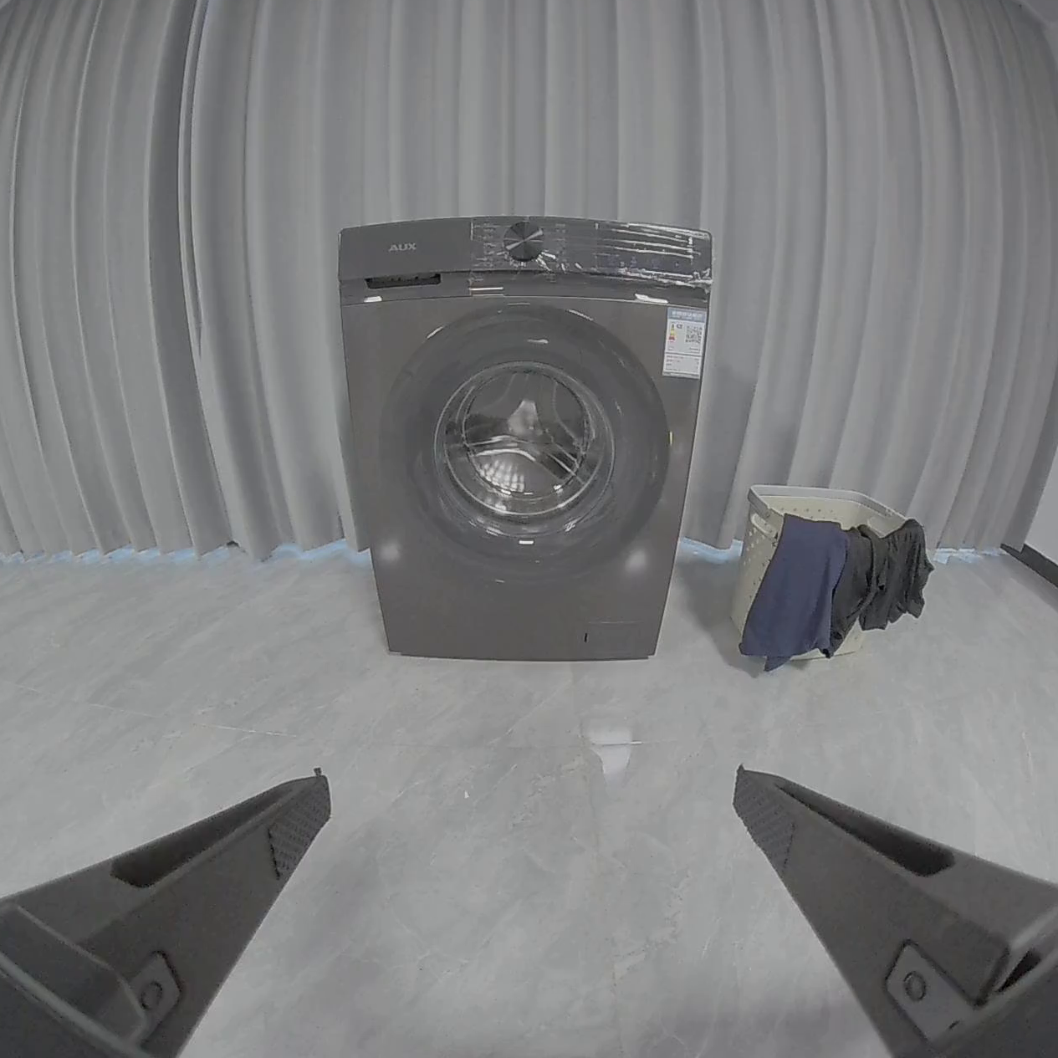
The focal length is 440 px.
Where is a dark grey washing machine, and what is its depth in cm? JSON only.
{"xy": [520, 360], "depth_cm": 65.4}
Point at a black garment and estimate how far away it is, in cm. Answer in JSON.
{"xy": [888, 569], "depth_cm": 76.0}
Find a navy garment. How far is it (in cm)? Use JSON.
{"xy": [788, 623], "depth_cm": 79.1}
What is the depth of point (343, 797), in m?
0.636
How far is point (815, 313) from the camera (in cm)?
103.3
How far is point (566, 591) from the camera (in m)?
0.854
